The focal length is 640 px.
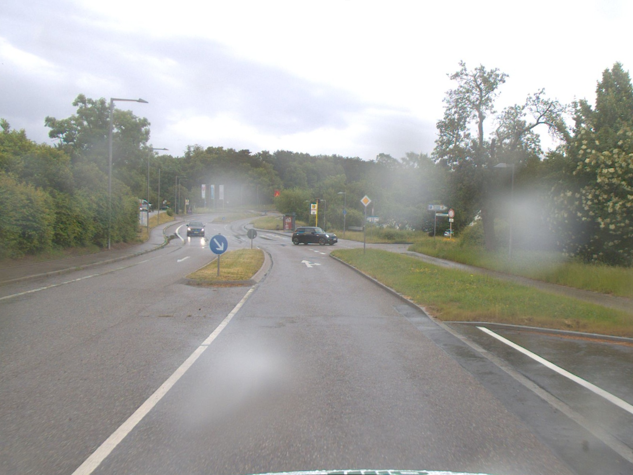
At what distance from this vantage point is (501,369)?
737cm

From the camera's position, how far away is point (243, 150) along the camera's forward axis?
19681 millimetres

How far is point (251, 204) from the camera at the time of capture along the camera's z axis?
19.8 meters

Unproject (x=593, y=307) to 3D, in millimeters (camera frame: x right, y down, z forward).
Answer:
(4912, 1185, 11127)

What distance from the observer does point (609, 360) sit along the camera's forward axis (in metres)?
7.88

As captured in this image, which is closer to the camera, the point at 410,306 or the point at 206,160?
the point at 410,306

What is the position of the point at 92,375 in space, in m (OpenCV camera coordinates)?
(-2.47, 1.45, 7.18)

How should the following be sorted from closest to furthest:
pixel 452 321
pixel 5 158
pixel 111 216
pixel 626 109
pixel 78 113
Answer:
pixel 452 321, pixel 5 158, pixel 626 109, pixel 111 216, pixel 78 113

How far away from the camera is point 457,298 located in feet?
43.3

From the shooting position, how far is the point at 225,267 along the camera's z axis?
2431 centimetres

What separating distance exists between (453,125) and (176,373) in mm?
27714

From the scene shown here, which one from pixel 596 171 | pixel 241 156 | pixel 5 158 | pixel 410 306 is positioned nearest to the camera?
pixel 410 306

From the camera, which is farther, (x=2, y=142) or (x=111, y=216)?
(x=111, y=216)

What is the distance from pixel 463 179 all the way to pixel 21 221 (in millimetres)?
19000

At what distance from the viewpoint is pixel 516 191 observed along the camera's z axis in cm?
2925

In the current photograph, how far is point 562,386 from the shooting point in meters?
6.44

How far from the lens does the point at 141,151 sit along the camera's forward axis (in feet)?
226

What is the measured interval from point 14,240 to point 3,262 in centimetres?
97

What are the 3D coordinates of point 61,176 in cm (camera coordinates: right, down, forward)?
(-1161, -264, 2967)

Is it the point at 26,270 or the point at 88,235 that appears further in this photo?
the point at 88,235

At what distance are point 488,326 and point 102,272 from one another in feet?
58.4

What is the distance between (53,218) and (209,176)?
34.6ft

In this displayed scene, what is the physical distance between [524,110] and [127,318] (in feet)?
80.0
